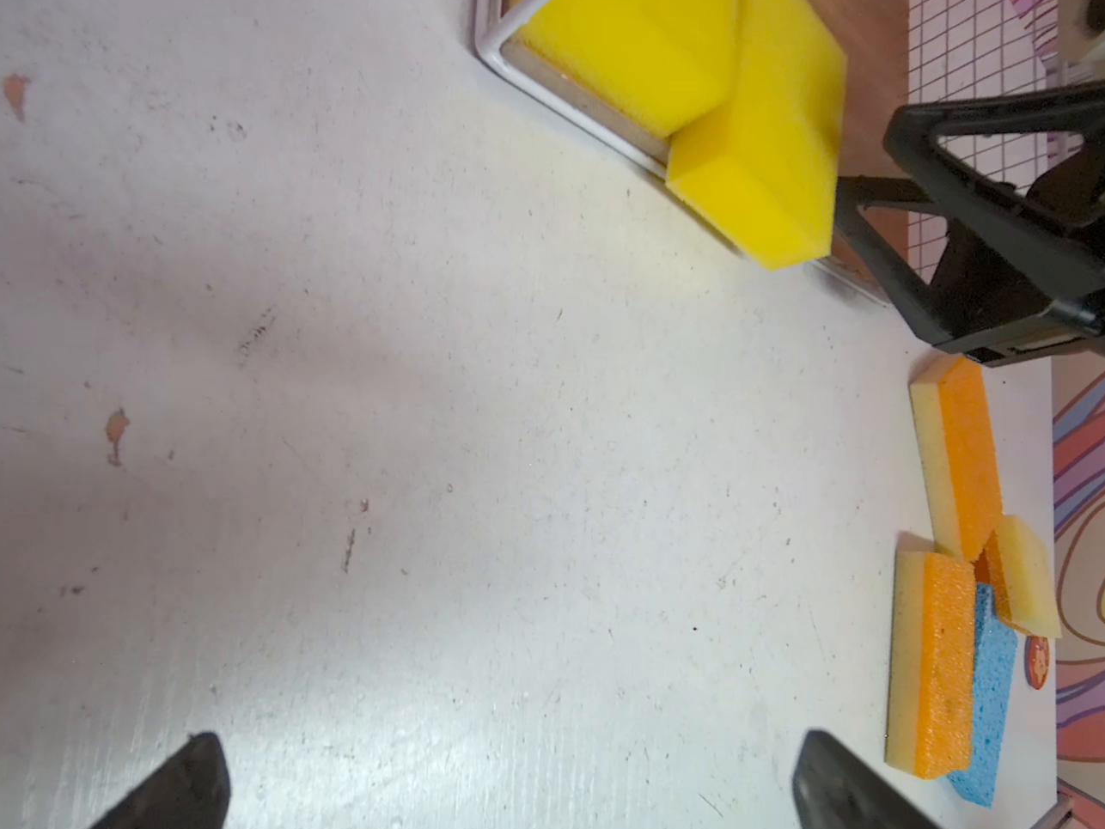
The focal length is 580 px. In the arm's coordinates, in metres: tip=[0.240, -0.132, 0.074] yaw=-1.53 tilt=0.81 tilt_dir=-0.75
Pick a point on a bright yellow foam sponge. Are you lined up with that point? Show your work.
Bright yellow foam sponge: at (633, 29)
Where the gripper would land, going straight down: (347, 670)
Offset right in the picture ≈ 0.067 m
Offset up in the picture ≈ 0.165 m
Picture right, in the arm's axes = (cos(yaw), sin(yaw)) = (cos(-1.53), sin(-1.53)) = (0.041, -0.999)
Picture up, in the arm's axes = (-sin(yaw), cos(yaw)) = (0.999, 0.041)
Move = offset right × picture right + offset up × picture up = 0.067 × (0.041, -0.999) + 0.165 × (0.999, 0.041) = (0.168, -0.060) m
Target = tip + move = (0.240, -0.132) + (0.168, -0.060) = (0.408, -0.192) m
Distance to move = √(0.168² + (-0.060)²) = 0.178 m
Lined up (within 0.02 m)? 0.178 ≥ 0.02, so no
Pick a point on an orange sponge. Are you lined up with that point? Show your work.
Orange sponge: at (948, 391)
Where the gripper would land, going straight down: (347, 670)
Offset right in the picture ≈ 0.378 m
Offset up in the picture ≈ 0.097 m
Picture right, in the arm's axes = (cos(yaw), sin(yaw)) = (cos(-1.53), sin(-1.53)) = (0.041, -0.999)
Picture up, in the arm's axes = (-sin(yaw), cos(yaw)) = (0.999, 0.041)
Move = offset right × picture right + offset up × picture up = 0.378 × (0.041, -0.999) + 0.097 × (0.999, 0.041) = (0.112, -0.374) m
Target = tip + move = (0.240, -0.132) + (0.112, -0.374) = (0.352, -0.506) m
Distance to move = √(0.112² + (-0.374)²) = 0.390 m
Lined up (within 0.02 m)? 0.390 ≥ 0.02, so no
